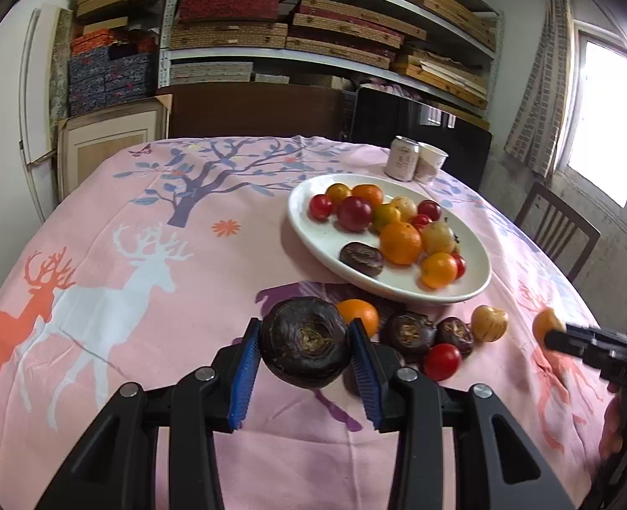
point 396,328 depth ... 19 centimetres
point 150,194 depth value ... 32 centimetres
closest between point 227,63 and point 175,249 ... Point 175,249
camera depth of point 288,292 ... 22 centimetres
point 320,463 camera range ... 11 centimetres
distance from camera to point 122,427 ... 4 centimetres
